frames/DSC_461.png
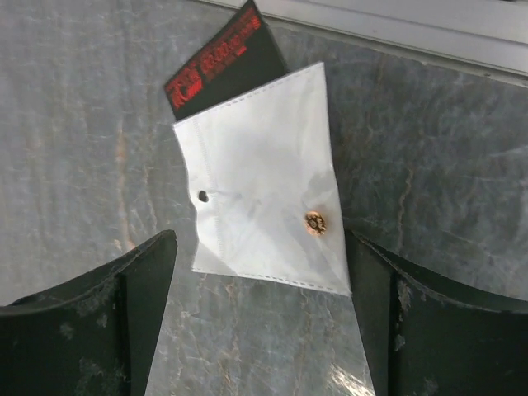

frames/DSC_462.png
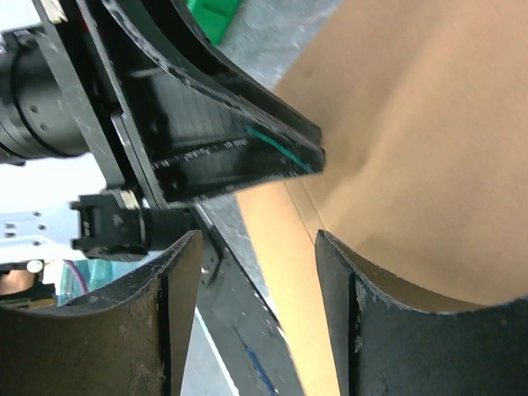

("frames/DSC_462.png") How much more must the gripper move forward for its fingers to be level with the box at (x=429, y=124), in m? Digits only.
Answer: 0.042
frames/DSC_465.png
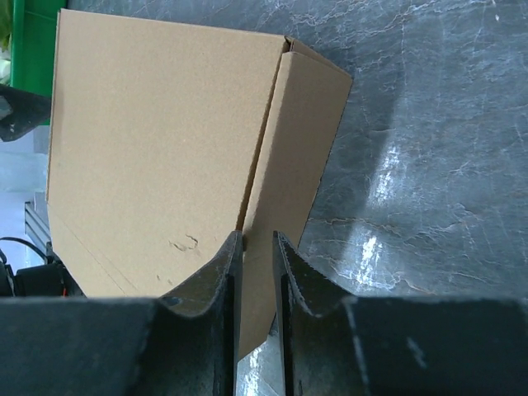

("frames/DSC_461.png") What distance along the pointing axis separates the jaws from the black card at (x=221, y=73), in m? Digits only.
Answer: 0.083
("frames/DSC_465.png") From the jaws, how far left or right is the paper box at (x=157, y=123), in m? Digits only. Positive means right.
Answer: -0.057
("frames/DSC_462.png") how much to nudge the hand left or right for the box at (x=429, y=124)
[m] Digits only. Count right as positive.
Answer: 0.082
